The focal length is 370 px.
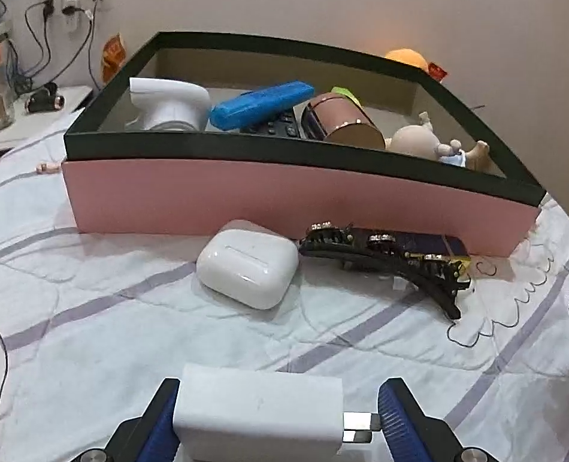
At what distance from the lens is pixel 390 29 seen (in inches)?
41.61

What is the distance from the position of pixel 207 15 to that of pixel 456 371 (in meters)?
1.15

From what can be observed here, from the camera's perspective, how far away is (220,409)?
0.294ft

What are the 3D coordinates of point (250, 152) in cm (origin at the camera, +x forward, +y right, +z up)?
(16.9, -1.5, 3.7)

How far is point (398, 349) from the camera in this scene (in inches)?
6.22

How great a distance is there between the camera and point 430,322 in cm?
17.4

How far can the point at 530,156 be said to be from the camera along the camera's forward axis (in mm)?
1428

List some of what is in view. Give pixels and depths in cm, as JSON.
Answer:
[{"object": "metal prongs", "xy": [360, 429], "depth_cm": 9.8}, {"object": "quilted bedspread", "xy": [96, 315], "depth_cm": 14.4}, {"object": "white charger", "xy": [257, 414], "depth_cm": 8.8}]

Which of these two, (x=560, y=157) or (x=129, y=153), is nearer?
(x=129, y=153)

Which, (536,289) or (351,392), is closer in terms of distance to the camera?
(351,392)

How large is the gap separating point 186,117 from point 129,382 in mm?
156

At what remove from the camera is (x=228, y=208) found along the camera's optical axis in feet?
0.61

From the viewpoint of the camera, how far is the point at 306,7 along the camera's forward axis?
3.268ft

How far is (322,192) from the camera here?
0.18m

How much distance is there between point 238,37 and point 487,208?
0.915 ft

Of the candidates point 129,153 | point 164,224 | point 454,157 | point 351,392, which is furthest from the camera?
point 454,157

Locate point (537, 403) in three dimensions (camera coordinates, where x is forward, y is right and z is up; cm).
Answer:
(14.2, 13.2, -8.2)

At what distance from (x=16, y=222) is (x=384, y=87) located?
1.182ft
